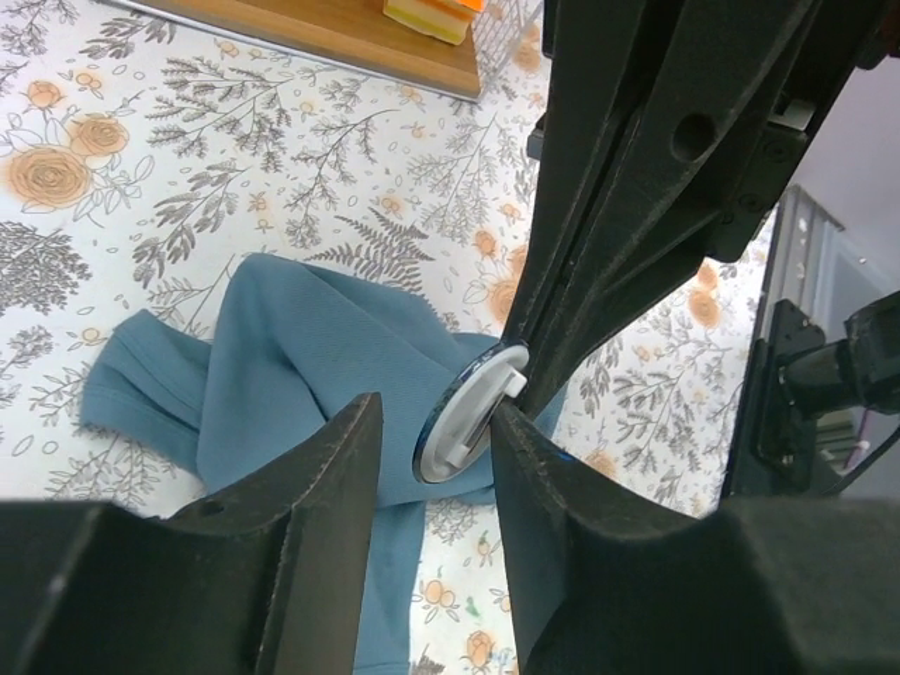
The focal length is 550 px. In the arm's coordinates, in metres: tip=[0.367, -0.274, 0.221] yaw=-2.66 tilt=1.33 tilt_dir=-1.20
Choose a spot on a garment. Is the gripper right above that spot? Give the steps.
Garment: pixel (307, 338)
Spot straight below the gripper: (433, 409)
Gap right in the picture ≈ -0.014 m
Gap up in the picture ≈ 0.079 m
Picture right, in the arm's axes = (cos(yaw), sin(yaw)) = (cos(-2.66), sin(-2.66)) = (-0.886, -0.463)
Picture up, in the arm's axes = (-sin(yaw), cos(yaw)) = (0.463, -0.886)
Move = gap right × picture right + gap up × picture up = -0.014 × (-0.886, -0.463) + 0.079 × (0.463, -0.886) = (0.049, -0.064) m
Target = tip + move = (0.367, -0.274) + (0.049, -0.064) = (0.416, -0.338) m
Length of the move = √(0.049² + (-0.064)²) = 0.081 m
Lined up (within 0.02 m)? 0.081 ≥ 0.02, so no
